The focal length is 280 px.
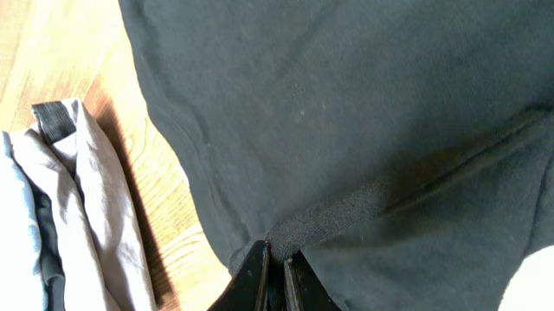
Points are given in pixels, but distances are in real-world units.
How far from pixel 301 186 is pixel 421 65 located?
0.346ft

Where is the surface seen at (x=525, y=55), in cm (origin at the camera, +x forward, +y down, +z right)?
(12.9, -4.7, 11.5)

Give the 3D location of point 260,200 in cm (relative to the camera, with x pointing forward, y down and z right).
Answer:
(22.3, 3.5, -1.4)

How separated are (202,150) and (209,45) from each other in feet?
0.293

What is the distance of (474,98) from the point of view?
0.142 m

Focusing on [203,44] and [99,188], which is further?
[99,188]

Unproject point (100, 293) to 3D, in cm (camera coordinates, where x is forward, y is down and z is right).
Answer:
(27.3, 13.5, -17.4)

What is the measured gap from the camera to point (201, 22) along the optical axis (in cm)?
22.8

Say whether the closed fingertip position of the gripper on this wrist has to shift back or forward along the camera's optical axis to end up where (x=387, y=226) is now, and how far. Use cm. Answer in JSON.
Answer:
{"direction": "forward", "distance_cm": 7.4}

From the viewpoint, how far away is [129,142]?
314 millimetres

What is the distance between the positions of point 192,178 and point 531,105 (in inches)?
9.66

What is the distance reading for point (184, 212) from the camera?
282mm

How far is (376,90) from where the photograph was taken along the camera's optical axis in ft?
0.543

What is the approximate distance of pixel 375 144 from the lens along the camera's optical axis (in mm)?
170

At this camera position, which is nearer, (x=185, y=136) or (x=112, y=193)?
(x=185, y=136)

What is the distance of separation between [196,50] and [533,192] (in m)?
0.241

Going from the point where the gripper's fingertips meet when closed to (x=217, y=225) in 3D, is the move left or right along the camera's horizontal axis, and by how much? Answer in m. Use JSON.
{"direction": "left", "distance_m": 0.054}

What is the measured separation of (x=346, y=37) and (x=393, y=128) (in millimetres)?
62

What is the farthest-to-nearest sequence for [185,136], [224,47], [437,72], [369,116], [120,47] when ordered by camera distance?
1. [120,47]
2. [185,136]
3. [224,47]
4. [369,116]
5. [437,72]

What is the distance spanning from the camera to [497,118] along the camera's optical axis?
5.42 inches

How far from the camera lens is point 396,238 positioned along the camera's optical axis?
0.167 m

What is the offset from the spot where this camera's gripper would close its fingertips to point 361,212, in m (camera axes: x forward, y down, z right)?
(0.082, 0.002, 0.053)

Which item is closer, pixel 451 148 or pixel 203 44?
pixel 451 148

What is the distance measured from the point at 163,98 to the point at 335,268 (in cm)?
20.8

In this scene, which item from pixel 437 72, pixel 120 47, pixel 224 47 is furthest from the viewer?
pixel 120 47

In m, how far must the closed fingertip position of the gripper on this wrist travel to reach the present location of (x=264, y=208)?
0.127

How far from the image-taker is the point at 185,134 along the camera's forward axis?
0.260 m
